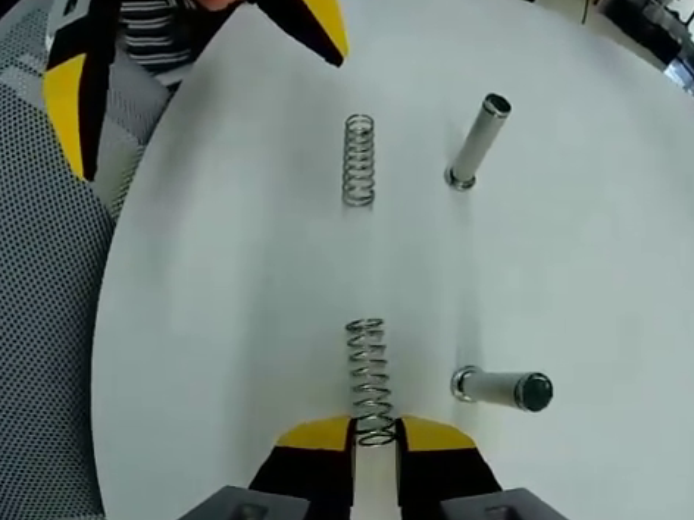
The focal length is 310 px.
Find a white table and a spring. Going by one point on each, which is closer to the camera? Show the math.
White table: pixel (618, 231), depth ≈ 15.2 cm
Spring: pixel (368, 369), depth ≈ 12.7 cm
Comparison: 12.7 < 15.2
Answer: spring
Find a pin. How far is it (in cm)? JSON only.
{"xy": [503, 388], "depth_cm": 8.3}
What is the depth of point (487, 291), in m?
0.138
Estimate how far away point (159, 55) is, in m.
0.387
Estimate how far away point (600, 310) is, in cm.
13.7
